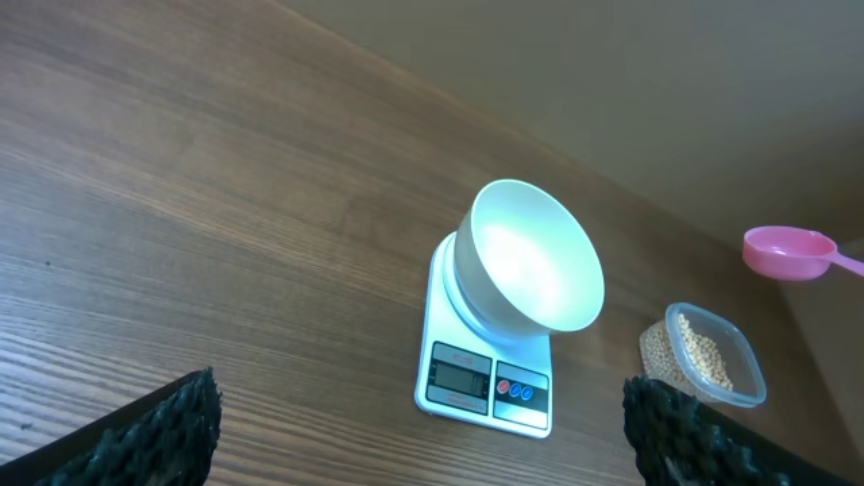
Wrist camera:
would the scale located at (483,373) be more than 0.3m across
Return a boolean. false
If you measured the scale located at (483,373) with a tape, what would you get along its longest side? I need it in m. approximately 0.248m
Is the white bowl located at (529,272) nearer the camera than the scale located at (483,373), or is it the reverse? the scale
